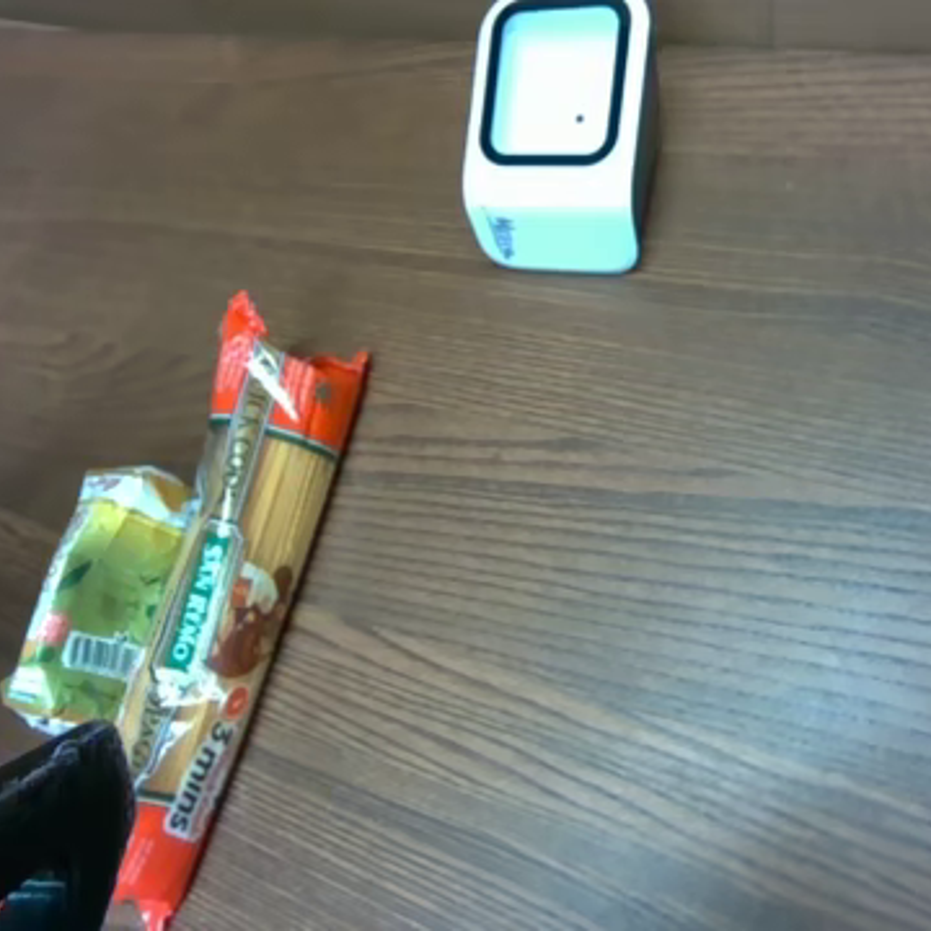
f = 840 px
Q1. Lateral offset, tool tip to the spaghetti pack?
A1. About 6.9 inches left, I think.

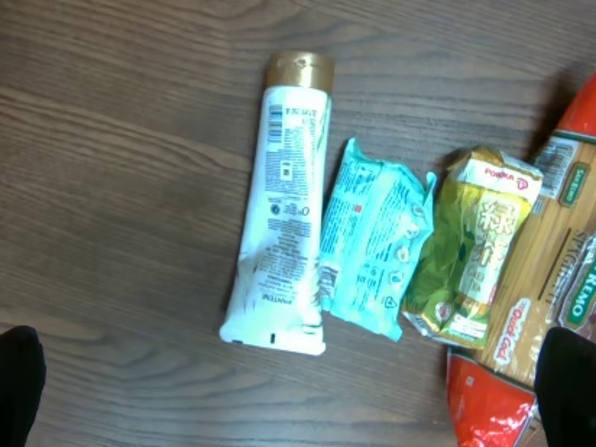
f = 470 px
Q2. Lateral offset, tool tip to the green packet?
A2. About 2.7 inches right, I think.

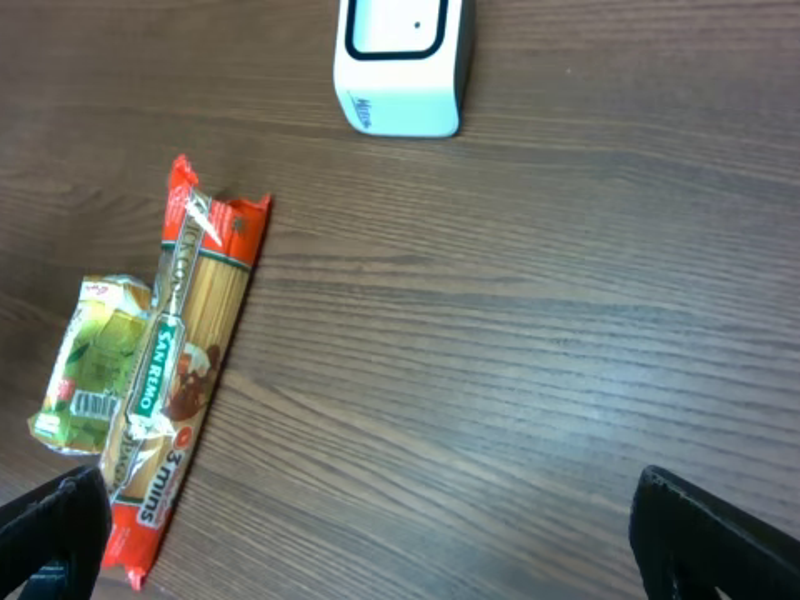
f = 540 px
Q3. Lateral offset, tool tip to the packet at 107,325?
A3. About 7.9 inches left, I think.

